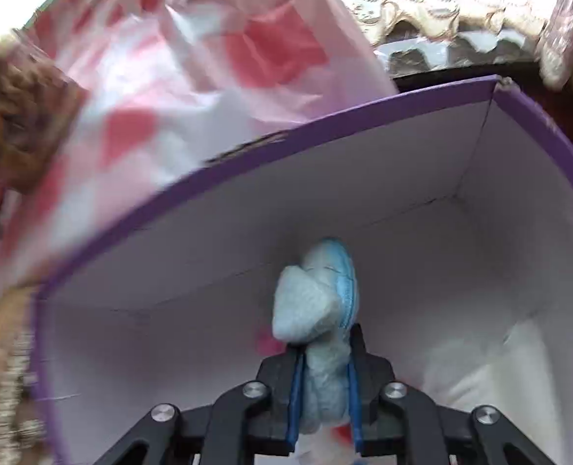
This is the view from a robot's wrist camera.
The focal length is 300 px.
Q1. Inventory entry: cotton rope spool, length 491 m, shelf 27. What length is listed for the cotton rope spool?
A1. The listed length is 491 m.

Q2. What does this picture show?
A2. It shows a black gripper holding a fuzzy white and light blue item over an open box with a purple rim.

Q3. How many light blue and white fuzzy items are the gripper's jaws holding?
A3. Just one

Q4. Depth check: which is nearer the camera, pixel column 447, row 375 or the purple box near column 567, row 153?
A4. The purple box near column 567, row 153, it seems.

Q5. Who's farther from the camera here, pixel column 384, row 295 or pixel column 362, row 383?
A5. Pixel column 384, row 295, by depth.

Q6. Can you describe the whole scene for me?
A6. A black gripper is holding a soft, fuzzy item in white and light blue above an open box. The box is pale inside with a purple rim, and a few blurry things lie at the bottom. Behind it there is a red and white patterned plastic sheet or bag, along with some other clutter.

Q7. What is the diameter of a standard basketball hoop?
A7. 18 inches (about 46 cm)

Q8. How far is pixel column 216, row 243 away from the purple box near column 567, row 153?
A8. Roughly 7 inches.

